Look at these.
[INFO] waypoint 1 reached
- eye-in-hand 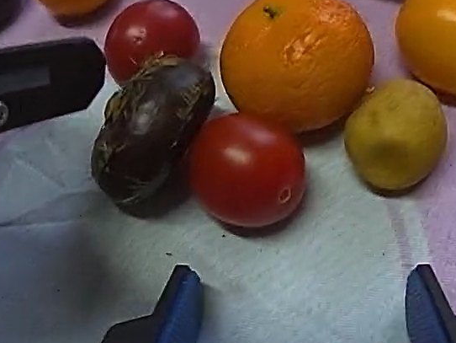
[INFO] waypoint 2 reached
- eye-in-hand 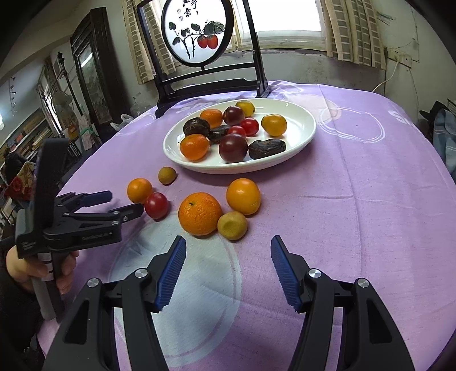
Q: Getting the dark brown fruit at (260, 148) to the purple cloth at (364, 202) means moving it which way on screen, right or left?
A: right
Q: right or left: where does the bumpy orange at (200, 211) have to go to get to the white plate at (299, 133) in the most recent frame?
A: right
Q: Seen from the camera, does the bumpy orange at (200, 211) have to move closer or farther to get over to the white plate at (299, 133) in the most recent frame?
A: farther
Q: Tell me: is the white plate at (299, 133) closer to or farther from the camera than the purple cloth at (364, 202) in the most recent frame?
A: farther
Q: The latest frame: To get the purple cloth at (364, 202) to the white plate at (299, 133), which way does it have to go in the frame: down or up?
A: up
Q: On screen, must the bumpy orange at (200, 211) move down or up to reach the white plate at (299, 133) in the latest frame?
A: up
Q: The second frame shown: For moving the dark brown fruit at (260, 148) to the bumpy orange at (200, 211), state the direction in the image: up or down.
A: down
